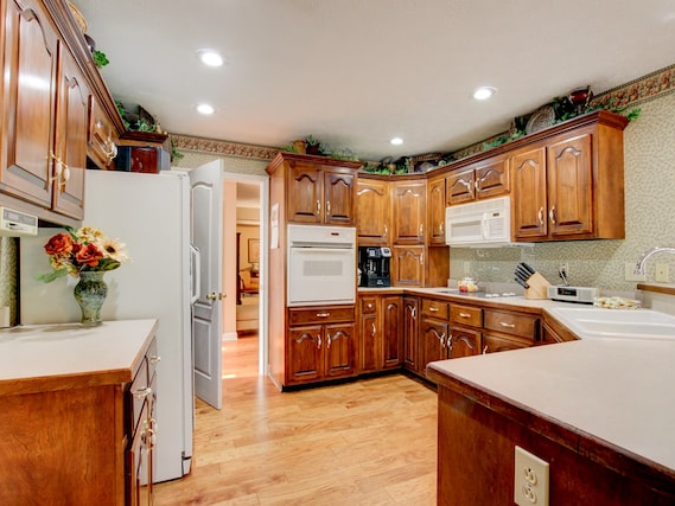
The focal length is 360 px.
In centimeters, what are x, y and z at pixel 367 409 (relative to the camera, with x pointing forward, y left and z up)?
(285, -24, -125)

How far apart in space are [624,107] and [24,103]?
3241 millimetres

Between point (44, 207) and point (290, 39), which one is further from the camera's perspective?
point (290, 39)

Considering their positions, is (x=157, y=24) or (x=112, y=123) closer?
(x=157, y=24)

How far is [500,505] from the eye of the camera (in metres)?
0.71

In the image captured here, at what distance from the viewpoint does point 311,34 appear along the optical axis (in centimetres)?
195

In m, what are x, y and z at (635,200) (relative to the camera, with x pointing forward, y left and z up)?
(2.31, -1.99, 0.35)

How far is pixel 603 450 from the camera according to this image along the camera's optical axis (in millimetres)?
508

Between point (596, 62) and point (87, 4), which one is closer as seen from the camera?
point (87, 4)

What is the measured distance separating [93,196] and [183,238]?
1.52ft

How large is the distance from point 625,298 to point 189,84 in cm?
330

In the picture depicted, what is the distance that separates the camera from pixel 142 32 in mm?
1948

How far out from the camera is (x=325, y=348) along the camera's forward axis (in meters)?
3.33

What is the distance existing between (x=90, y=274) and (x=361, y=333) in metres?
2.40

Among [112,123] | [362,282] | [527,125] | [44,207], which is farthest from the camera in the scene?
[362,282]

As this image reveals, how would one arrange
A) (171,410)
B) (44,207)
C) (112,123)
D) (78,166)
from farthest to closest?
(112,123) > (171,410) > (78,166) > (44,207)

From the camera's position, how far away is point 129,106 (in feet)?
9.37

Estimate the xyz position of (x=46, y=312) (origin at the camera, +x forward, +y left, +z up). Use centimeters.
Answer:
(171, 135, -28)

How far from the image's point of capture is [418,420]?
8.71ft

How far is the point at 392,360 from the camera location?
3658mm

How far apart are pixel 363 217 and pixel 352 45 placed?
199 cm

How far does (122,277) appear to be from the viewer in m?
1.87

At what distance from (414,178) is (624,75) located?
1948mm
